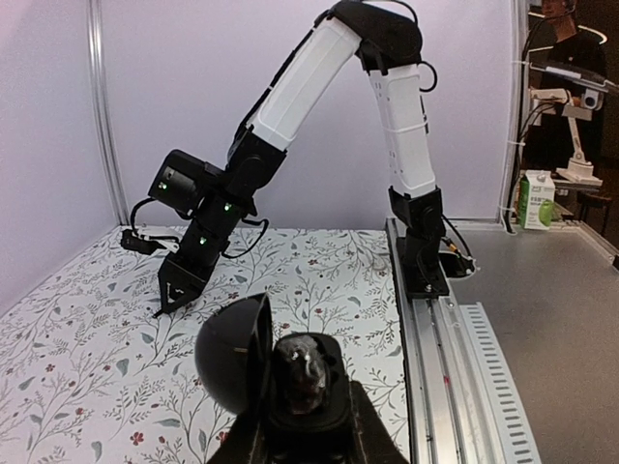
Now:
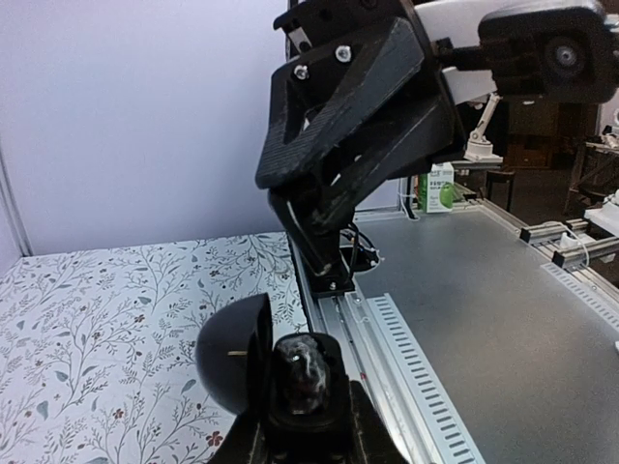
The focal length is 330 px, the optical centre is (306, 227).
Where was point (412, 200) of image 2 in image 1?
[511, 214]
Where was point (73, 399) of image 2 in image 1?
[156, 361]
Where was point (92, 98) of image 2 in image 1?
[204, 82]
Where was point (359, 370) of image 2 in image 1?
[443, 374]
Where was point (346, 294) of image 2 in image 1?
[440, 298]
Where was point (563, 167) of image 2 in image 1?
out of view
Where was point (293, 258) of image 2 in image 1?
[391, 257]
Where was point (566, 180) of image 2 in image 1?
out of view
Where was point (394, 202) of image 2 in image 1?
[493, 214]
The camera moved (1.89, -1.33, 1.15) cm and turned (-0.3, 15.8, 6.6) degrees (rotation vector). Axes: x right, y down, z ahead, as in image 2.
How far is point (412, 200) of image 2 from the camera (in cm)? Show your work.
Same point in image 1: (511, 214)
Lens distortion: too large to triangulate
Estimated depth ~ 78.8 cm
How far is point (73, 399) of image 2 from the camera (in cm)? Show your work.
Same point in image 1: (156, 361)
Lens distortion: too large to triangulate
Estimated depth ~ 30.0 cm
